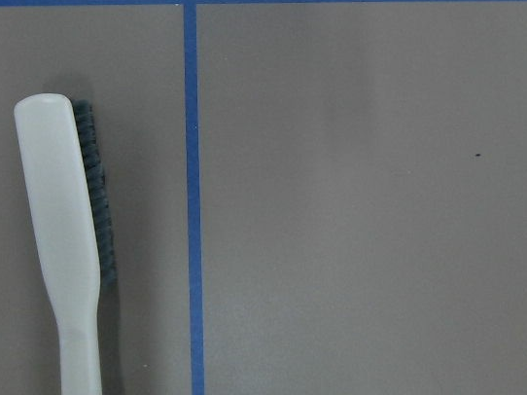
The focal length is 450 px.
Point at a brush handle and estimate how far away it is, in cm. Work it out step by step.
Position in the image: (52, 161)
Edges: (38, 250), (95, 240)
Apparent size = √((95 − 38)² + (250 − 240)²) = 58 px
True size ≈ 3.8 cm
Depth = focal length × true size / apparent size = 450 × 3.8 / 58 = 29.5 cm
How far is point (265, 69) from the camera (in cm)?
35.9
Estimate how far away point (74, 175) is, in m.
0.304
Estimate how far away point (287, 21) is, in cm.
36.0
